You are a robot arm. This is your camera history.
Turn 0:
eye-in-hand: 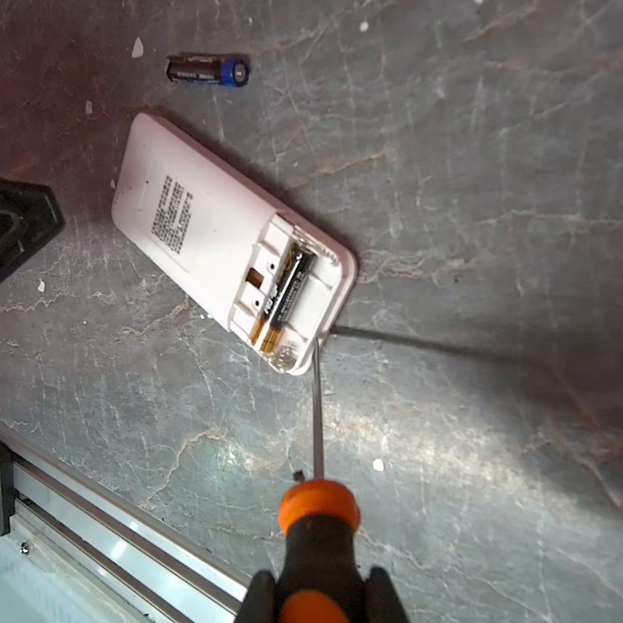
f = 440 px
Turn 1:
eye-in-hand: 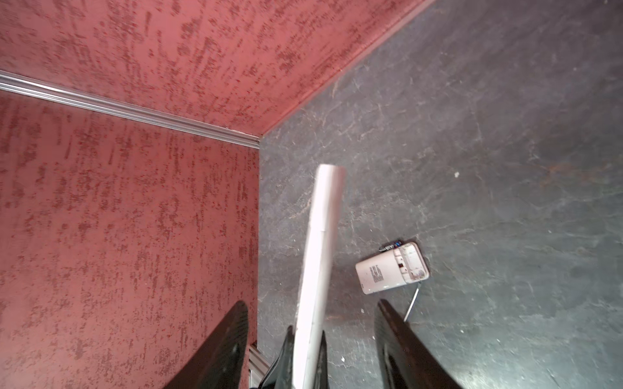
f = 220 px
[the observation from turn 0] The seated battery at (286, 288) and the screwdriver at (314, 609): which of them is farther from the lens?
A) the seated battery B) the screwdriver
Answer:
A) the seated battery
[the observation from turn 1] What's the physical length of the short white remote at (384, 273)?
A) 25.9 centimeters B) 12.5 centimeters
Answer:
B) 12.5 centimeters
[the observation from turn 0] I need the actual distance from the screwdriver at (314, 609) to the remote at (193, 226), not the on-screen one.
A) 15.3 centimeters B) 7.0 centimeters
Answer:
A) 15.3 centimeters
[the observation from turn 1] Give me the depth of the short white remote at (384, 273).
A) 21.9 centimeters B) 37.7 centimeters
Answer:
B) 37.7 centimeters
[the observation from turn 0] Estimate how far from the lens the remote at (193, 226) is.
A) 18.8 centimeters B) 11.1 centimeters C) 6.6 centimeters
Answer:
A) 18.8 centimeters
